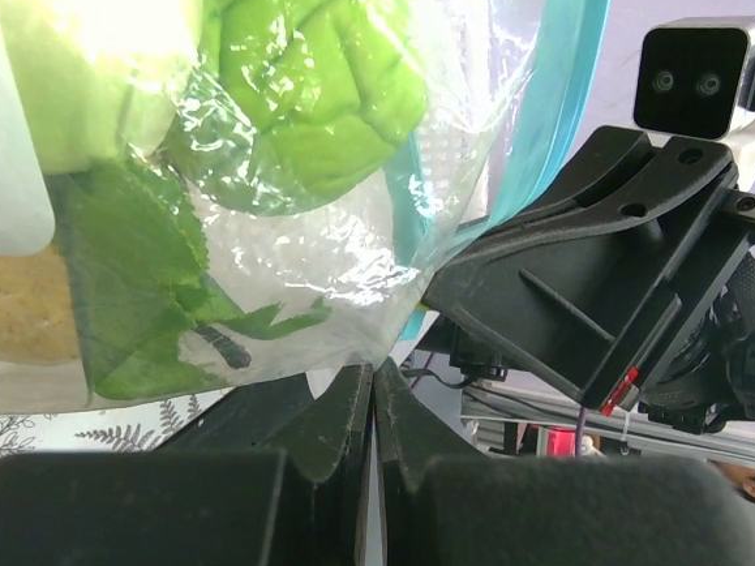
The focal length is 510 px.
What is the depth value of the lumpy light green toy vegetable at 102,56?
In camera coordinates, the lumpy light green toy vegetable at 102,56 has a depth of 6.8 centimeters.
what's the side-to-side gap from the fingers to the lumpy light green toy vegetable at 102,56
Relative to the jaws, the side-to-side position of the lumpy light green toy vegetable at 102,56 is 3.5 centimeters to the left.
